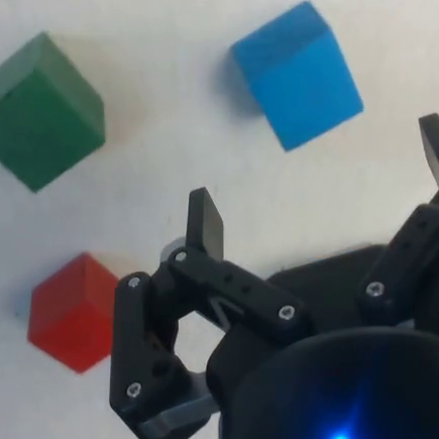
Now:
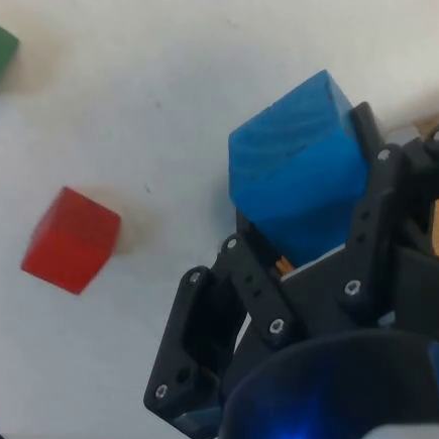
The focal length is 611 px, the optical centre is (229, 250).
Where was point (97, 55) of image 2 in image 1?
[178, 133]
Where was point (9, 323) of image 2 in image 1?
out of view
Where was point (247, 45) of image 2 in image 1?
[320, 155]
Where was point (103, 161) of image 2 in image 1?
[136, 234]
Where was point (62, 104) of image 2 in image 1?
[119, 172]
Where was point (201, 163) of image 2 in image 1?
[233, 251]
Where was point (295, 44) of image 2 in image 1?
[360, 163]
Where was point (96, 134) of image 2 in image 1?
[141, 207]
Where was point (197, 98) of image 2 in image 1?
[256, 191]
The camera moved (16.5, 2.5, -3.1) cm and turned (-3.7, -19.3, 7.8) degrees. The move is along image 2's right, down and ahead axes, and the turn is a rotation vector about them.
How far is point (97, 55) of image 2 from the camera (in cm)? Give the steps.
Match in image 1: (178, 133)
Lens distortion: small
Corrected for the turn = (178, 133) rotated by (3.7, 19.3, -7.8) degrees = (368, 82)
Parallax in x = 368 - 97 = 271 px
Pixels from centre = 368 - 229 = 139 px
Depth = (focal length × move right - pixels from centre × move ahead) / parallax = (611 × 16.5 - 139 × (-3.1)) / 271 = (10081.5 - (-430.9)) / 271 = 10512.4 / 271 = 38.8 cm
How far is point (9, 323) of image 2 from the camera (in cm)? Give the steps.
Match in image 1: out of view, so can't triangulate
Depth by eye ≈ 55.4 cm
